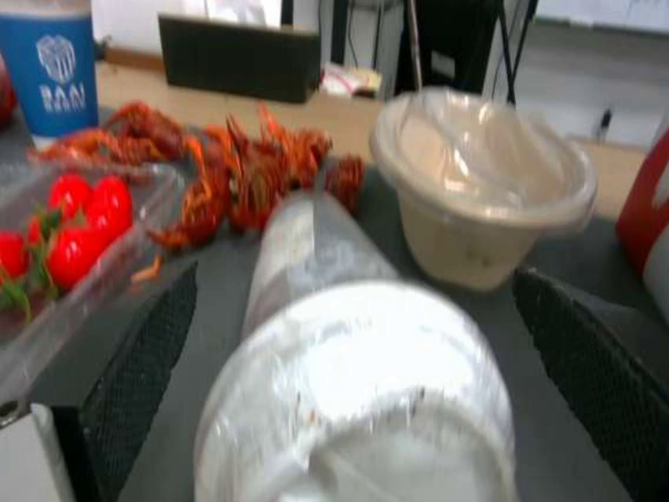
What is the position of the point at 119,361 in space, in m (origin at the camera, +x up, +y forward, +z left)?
(-0.017, 0.076, 0.044)

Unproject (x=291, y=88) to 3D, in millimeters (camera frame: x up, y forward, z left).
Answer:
(184, 573, 65)

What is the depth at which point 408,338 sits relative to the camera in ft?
0.275

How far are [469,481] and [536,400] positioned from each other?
13.4cm

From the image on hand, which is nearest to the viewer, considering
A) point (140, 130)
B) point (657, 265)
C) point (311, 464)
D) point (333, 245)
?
point (311, 464)

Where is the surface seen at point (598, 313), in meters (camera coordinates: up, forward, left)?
(-0.011, 0.090, -0.061)

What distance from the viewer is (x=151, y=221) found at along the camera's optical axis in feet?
0.783

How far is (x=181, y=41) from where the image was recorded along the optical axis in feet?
1.849

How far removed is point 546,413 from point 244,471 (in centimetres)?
17.3

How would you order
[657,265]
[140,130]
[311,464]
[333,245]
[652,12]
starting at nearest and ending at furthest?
[311,464]
[333,245]
[657,265]
[140,130]
[652,12]

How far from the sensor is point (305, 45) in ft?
1.808

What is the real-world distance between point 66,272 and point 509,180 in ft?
1.013

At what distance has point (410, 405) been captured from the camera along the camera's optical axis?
7.8cm

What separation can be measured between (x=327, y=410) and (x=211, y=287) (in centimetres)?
18.2

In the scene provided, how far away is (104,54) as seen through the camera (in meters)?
0.676

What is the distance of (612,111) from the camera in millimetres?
2495

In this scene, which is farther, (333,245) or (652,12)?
(652,12)

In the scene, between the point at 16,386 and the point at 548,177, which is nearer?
the point at 16,386

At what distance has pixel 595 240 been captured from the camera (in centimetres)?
33.9

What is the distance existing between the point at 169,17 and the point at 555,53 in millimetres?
2596

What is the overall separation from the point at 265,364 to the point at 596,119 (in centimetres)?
307.4

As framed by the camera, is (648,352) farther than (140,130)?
No

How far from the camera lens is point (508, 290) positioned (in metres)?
0.270
